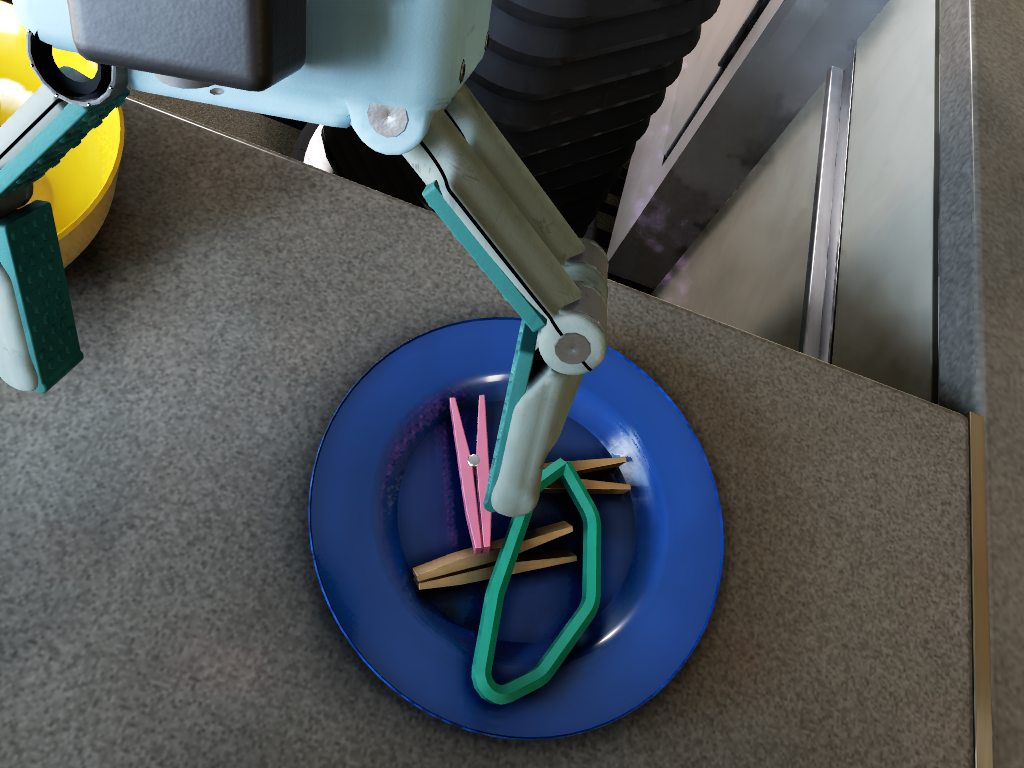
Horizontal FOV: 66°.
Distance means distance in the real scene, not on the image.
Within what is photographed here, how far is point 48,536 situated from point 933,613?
0.414 meters

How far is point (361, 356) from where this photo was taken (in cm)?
38.0

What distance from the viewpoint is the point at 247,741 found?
0.303m

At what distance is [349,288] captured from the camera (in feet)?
1.290

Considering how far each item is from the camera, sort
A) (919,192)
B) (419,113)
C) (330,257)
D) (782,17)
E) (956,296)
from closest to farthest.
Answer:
(419,113) → (330,257) → (956,296) → (919,192) → (782,17)

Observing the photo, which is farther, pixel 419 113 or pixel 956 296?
pixel 956 296

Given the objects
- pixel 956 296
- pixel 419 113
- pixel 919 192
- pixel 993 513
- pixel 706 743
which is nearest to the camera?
pixel 419 113

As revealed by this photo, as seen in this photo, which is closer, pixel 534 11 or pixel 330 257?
pixel 330 257

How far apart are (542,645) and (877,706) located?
0.557 feet

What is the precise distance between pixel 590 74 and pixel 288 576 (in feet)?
2.078

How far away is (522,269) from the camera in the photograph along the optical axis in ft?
0.536

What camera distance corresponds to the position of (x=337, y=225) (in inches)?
15.99

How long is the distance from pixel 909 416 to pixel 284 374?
13.58 inches

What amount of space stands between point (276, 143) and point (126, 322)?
1.252 meters

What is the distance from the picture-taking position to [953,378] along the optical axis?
499 mm

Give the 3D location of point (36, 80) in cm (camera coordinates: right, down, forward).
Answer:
(-22.0, -14.0, 36.3)

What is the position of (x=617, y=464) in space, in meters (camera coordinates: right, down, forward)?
(0.051, 0.039, 0.377)

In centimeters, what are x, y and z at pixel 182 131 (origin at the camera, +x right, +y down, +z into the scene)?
(-17.0, -13.0, 40.5)

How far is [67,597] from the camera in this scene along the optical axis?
12.11 inches

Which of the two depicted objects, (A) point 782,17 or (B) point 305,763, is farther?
(A) point 782,17

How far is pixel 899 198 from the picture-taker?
0.706 m

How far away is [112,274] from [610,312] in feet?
0.810

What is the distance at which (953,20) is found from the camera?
65.7cm
